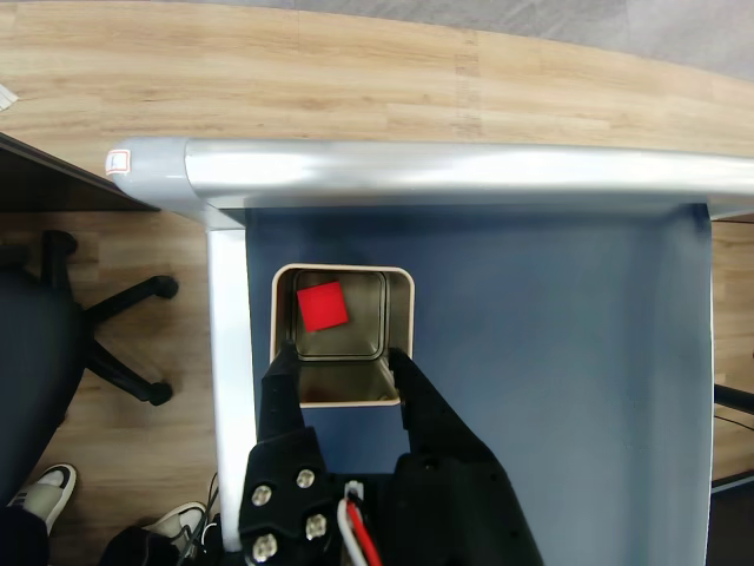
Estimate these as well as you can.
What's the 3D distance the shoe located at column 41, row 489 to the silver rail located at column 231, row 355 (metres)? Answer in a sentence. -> Measured point to point, the shoe located at column 41, row 489 and the silver rail located at column 231, row 355 are 0.989 m apart.
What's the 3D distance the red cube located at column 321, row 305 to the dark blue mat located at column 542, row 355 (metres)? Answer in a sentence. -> Measured point to point, the red cube located at column 321, row 305 and the dark blue mat located at column 542, row 355 are 0.210 m apart.
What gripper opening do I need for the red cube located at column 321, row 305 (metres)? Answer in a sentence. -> Width-wise, the red cube located at column 321, row 305 comes in at 0.034 m.
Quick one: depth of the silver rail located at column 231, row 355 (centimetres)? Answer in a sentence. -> The z-distance from the camera to the silver rail located at column 231, row 355 is 22.4 cm.
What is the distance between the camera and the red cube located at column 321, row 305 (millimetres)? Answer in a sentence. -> The red cube located at column 321, row 305 lies at roughly 219 mm from the camera.
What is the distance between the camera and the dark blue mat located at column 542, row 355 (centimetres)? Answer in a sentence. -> The z-distance from the camera to the dark blue mat located at column 542, row 355 is 27.1 cm.
